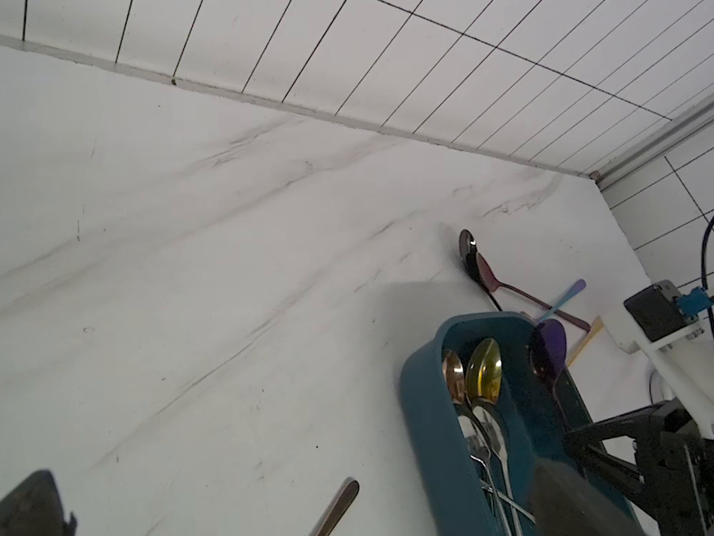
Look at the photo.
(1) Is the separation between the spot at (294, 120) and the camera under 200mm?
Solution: no
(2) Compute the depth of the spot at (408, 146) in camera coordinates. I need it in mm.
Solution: 618mm
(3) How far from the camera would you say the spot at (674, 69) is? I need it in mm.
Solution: 705mm
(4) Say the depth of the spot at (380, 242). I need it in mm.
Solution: 507mm
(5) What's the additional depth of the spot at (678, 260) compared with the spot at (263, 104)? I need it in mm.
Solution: 342mm
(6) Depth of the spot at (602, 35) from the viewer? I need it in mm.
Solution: 595mm
